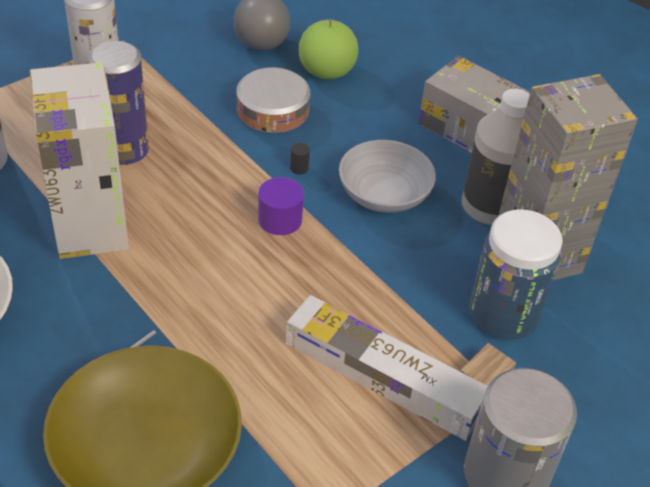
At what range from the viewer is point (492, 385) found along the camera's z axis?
0.83m

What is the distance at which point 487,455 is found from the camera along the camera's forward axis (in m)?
0.83

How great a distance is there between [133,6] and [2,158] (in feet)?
1.09

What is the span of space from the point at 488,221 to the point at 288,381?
301 millimetres

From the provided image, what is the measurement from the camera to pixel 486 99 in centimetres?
115.5

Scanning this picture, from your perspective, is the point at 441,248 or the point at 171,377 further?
the point at 441,248

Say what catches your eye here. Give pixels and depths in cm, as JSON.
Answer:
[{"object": "bowl", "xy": [387, 175], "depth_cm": 114.8}, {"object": "can", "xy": [125, 98], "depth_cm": 106.9}]

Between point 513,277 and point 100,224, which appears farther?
point 100,224

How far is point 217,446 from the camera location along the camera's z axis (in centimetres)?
88.8

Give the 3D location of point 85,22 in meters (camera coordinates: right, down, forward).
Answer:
(-0.261, -0.241, 1.126)

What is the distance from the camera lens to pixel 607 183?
97.1cm

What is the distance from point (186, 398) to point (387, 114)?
464 millimetres

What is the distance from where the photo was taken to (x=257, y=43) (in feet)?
4.15

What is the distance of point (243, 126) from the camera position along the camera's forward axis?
1.20 metres

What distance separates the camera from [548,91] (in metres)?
0.94

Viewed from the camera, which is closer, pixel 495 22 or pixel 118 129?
pixel 118 129

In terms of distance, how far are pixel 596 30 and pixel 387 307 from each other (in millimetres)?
577

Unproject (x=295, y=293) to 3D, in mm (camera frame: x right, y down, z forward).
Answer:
(-29, 50, 1027)
